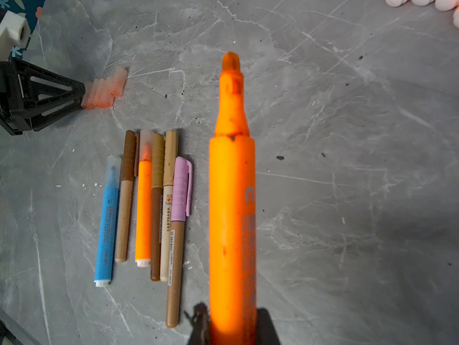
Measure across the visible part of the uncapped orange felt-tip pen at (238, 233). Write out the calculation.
Actual size: about 1.3 cm
Edge pixels: (209, 233), (255, 233)
Size in the image = 255 - 209 = 46 px
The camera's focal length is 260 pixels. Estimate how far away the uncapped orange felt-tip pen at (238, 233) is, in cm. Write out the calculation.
Depth = focal length * actual size / size in the image = 260 * 1.3 / 46 = 7.3 cm
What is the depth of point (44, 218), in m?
0.368
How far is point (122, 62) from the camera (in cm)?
36.7
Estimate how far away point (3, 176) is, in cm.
48.3
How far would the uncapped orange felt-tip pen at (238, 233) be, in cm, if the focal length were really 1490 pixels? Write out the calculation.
Depth = focal length * actual size / size in the image = 1490 * 1.3 / 46 = 42.1 cm
